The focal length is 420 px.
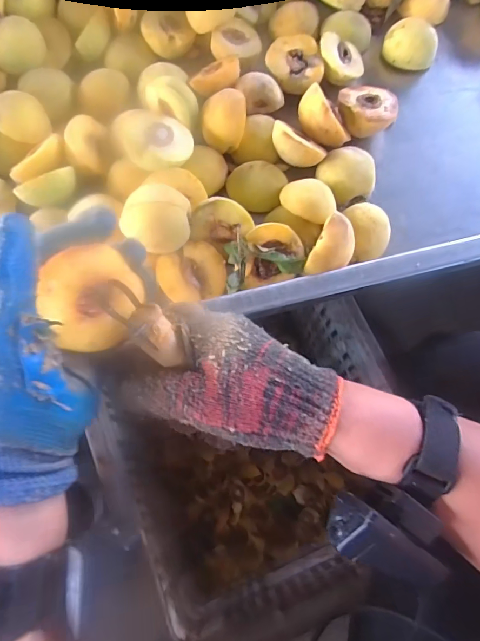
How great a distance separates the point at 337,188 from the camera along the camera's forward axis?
423 millimetres

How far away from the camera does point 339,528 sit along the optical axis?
0.233 meters

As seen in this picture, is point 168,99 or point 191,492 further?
point 191,492

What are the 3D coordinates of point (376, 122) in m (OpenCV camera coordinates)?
(0.140, -0.203, 0.433)

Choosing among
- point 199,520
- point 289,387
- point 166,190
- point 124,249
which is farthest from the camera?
point 199,520

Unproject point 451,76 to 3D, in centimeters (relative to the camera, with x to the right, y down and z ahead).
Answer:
(25.1, -29.1, 50.2)

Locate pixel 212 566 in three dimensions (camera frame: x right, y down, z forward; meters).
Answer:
(-0.042, 0.376, 0.647)

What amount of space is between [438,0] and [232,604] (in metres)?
0.779

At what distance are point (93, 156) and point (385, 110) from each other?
0.305 m

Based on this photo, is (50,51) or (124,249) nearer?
(124,249)

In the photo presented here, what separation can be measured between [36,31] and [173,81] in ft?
0.611

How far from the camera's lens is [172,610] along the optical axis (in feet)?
1.564

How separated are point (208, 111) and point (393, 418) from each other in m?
0.342

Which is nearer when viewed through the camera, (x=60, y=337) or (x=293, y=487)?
(x=60, y=337)

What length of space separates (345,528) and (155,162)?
329mm

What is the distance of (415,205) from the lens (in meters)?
0.435

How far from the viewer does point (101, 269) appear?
10.04 inches

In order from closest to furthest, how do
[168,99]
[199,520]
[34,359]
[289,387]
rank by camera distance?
1. [34,359]
2. [289,387]
3. [168,99]
4. [199,520]

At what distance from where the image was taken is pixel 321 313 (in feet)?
2.001

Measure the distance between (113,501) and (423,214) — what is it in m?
0.447

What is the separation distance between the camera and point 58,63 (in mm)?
485

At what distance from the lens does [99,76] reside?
0.460 meters

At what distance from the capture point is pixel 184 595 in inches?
21.71
